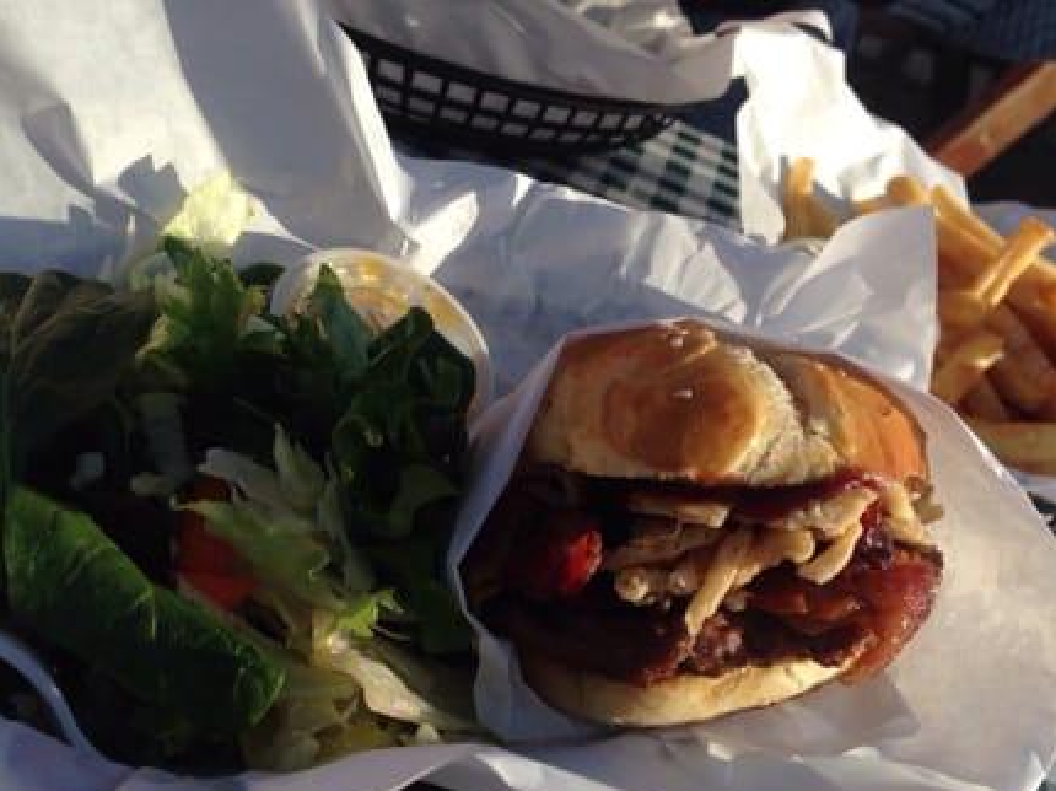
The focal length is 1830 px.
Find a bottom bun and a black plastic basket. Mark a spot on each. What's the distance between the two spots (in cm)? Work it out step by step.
Bottom bun: pixel (674, 691), depth ≈ 45.1 cm
Black plastic basket: pixel (497, 106), depth ≈ 64.7 cm
Difference across the image ≈ 19.1 cm
Depth difference = 64.7 - 45.1 = 19.6 cm
Distance = sqrt(difference across the image^2 + depth difference^2) = sqrt(19.1^2 + 19.6^2) = 27.4 cm
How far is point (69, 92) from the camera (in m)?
0.504
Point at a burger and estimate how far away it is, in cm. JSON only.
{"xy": [708, 529], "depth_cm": 45.7}
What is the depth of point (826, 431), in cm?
46.0
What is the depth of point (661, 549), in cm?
45.7
